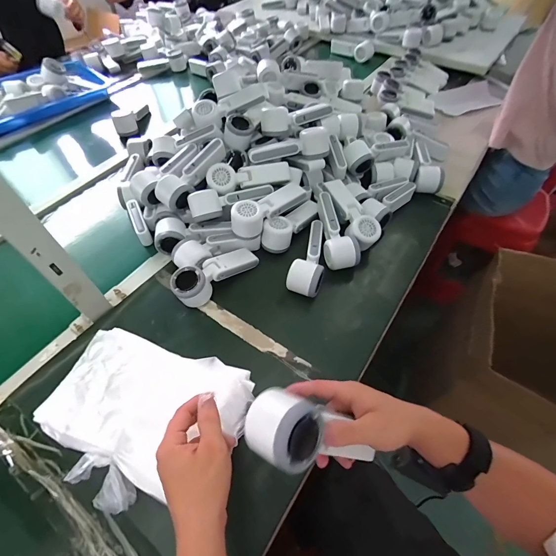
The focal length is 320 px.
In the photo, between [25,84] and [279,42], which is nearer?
[25,84]

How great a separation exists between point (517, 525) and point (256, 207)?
0.544 m

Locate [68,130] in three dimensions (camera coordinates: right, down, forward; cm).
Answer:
(-68.9, -48.5, 104.8)

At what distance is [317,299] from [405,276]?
17.1 centimetres

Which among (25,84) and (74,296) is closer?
(74,296)

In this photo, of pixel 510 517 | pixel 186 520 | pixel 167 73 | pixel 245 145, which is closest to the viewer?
pixel 186 520

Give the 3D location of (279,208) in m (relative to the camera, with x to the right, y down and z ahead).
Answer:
(0.003, -0.133, 0.610)

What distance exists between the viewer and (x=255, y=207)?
1.896ft

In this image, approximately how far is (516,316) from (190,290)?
1039mm

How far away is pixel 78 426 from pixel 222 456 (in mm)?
209

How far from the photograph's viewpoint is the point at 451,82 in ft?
3.401

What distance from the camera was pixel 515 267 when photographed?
86.6 centimetres

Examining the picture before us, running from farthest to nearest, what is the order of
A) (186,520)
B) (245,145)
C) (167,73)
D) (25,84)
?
(167,73)
(25,84)
(245,145)
(186,520)

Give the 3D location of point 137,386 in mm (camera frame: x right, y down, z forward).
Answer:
(-188, 145, 426)

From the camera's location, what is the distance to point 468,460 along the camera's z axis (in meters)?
0.344

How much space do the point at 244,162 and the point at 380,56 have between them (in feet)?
2.738

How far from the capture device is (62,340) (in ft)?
1.733

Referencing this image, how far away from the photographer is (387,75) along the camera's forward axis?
94.3 cm

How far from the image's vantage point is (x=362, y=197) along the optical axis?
66.9 cm

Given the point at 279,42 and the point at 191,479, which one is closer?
the point at 191,479

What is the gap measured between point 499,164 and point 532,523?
0.865 meters

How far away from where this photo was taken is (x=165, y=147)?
703mm

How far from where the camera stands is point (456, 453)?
34.6 centimetres
